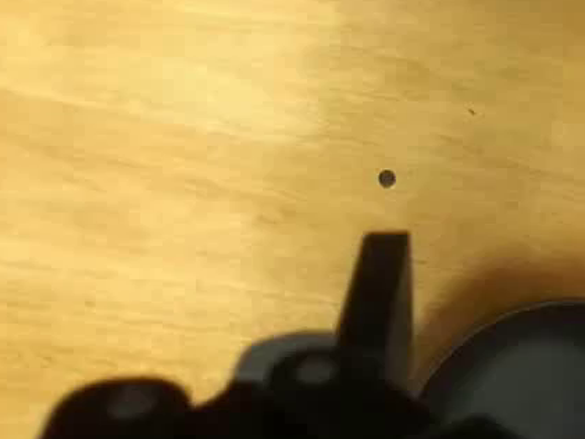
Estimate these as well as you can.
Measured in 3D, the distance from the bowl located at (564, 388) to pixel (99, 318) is 250 mm.
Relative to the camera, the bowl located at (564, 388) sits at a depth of 549 mm.
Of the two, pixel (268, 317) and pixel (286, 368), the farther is pixel (268, 317).
